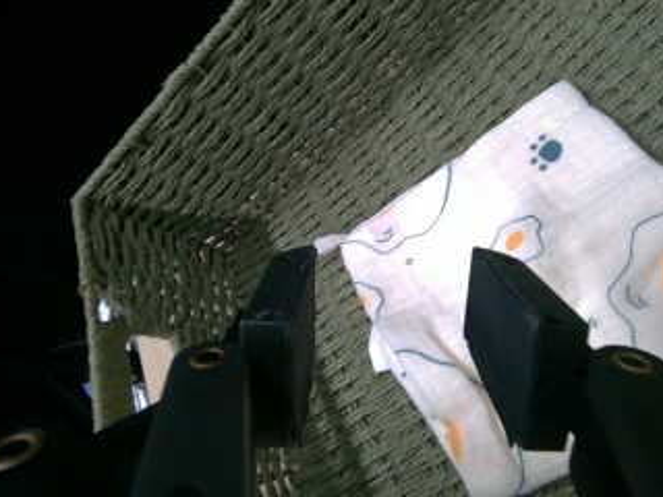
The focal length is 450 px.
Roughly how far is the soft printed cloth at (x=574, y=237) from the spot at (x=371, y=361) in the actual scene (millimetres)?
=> 125 millimetres
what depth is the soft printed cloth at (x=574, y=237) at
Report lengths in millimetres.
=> 194 millimetres
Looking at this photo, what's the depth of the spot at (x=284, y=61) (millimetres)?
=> 251 millimetres
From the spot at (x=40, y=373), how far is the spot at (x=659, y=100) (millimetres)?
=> 1397 millimetres
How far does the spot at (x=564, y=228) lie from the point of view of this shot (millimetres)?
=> 197 millimetres
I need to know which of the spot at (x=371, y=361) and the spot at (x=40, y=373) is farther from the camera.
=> The spot at (x=40, y=373)
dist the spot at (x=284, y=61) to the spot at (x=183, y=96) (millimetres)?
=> 59 millimetres
